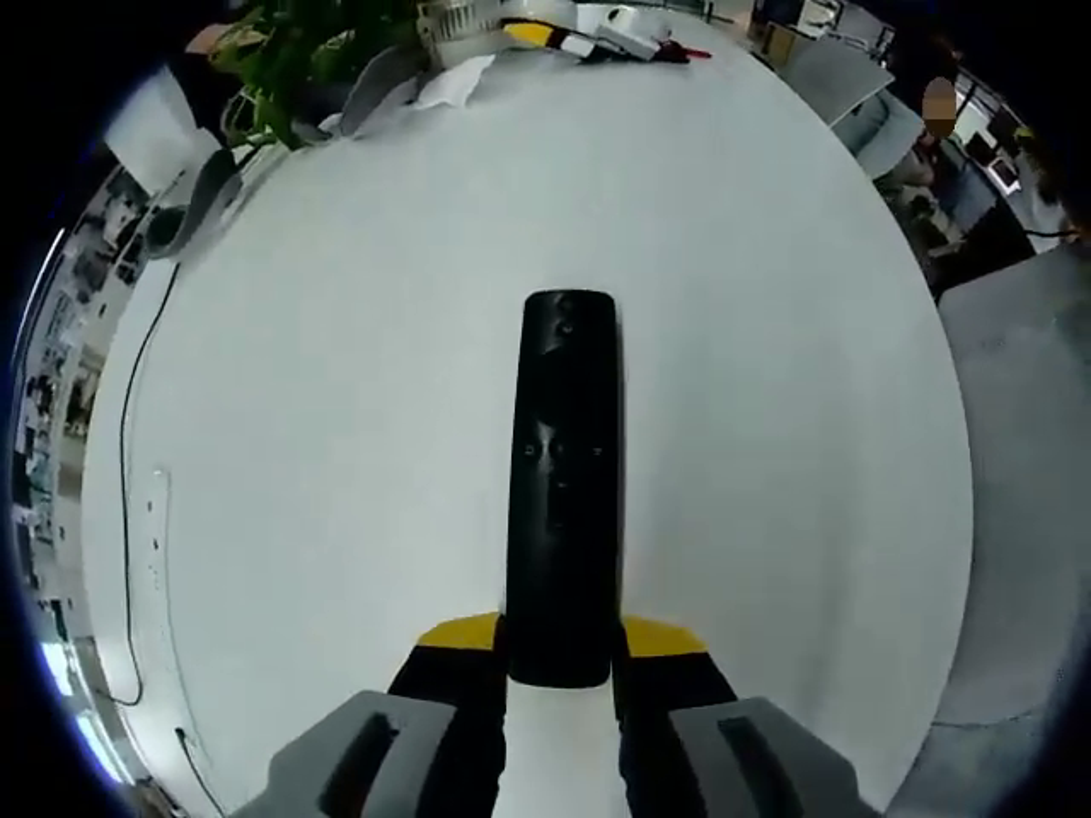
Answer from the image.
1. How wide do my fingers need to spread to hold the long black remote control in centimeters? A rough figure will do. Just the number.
4
